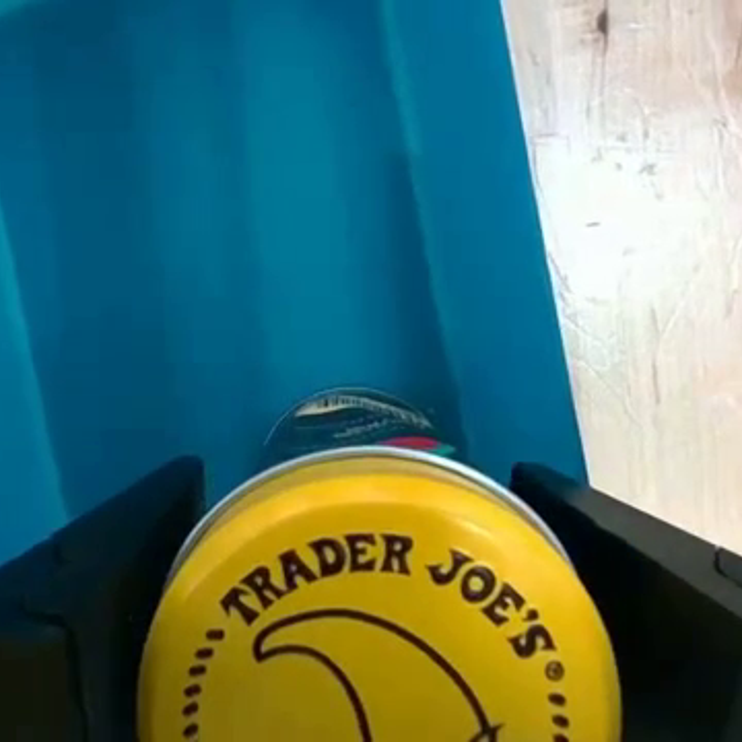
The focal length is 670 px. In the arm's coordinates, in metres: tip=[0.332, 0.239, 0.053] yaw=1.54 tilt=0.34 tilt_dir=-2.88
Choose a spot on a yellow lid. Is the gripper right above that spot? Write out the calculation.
Yellow lid: at (382, 606)
Spot straight below the gripper: (362, 487)
Error right in the picture ≈ 0.002 m
Error up in the picture ≈ -0.002 m
Picture right, in the arm's axes = (cos(yaw), sin(yaw)) = (cos(1.54), sin(1.54)) = (0.031, 1.000)
Picture up, in the arm's axes = (-sin(yaw), cos(yaw)) = (-1.000, 0.031)
Move = error right × picture right + error up × picture up = 0.002 × (0.031, 1.000) + (-0.002) × (-1.000, 0.031) = (0.002, 0.002) m
New position = tip + move = (0.332, 0.239) + (0.002, 0.002) = (0.334, 0.241) m
Distance to move = √(0.002² + 0.002²) = 0.003 m
Lined up (within 0.02 m)? 0.003 < 0.02, so yes
